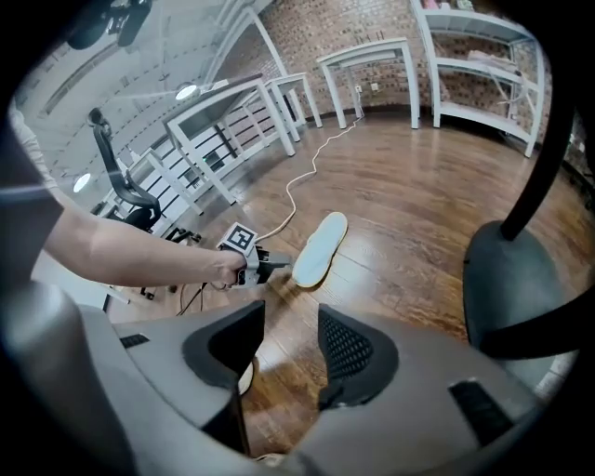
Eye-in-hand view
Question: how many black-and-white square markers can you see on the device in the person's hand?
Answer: Just one.

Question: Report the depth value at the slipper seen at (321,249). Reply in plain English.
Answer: The slipper seen at (321,249) sits 47.6 centimetres from the camera.

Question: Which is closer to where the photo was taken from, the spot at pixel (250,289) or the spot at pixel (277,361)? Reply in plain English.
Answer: Between the spot at pixel (250,289) and the spot at pixel (277,361), the one closer to the camera is the spot at pixel (277,361).

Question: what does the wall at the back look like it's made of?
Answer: It looks like brick.

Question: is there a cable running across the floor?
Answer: Yes, a white cable runs across the floor.

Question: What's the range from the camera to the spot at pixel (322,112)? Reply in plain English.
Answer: The distance between the lens and the spot at pixel (322,112) is 207.1 centimetres.

